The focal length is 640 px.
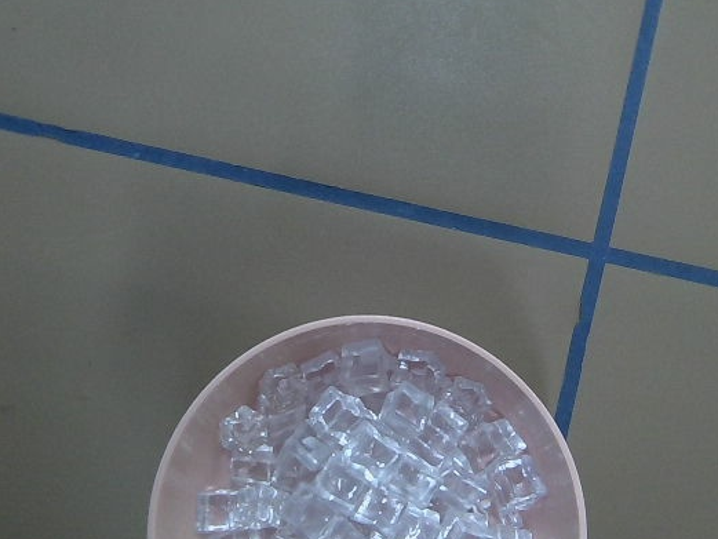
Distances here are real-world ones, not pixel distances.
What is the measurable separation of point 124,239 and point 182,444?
153 mm

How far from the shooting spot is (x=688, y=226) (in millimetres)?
390

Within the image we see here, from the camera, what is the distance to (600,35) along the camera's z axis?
0.398 meters

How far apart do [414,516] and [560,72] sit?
27.8 centimetres

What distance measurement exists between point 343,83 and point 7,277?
240 millimetres

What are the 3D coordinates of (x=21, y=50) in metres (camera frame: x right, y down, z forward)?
(-0.210, -0.137, 0.406)

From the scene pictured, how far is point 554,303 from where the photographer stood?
0.389m

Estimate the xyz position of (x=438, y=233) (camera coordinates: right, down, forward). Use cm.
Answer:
(4.9, -2.2, 39.3)

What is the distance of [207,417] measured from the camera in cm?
31.5

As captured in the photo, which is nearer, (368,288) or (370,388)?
(370,388)

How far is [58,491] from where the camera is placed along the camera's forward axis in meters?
0.390

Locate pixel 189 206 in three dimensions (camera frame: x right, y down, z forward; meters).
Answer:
(-0.105, -0.039, 0.398)

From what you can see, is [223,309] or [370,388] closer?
[370,388]

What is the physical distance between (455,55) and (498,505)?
26.7 cm

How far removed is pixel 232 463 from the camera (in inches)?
13.46

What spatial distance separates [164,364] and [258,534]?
4.73 inches

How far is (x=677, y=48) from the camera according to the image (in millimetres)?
396

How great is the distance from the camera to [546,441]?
30.3cm

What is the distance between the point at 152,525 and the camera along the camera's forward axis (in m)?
0.291

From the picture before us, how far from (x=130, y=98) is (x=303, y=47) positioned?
0.112 metres
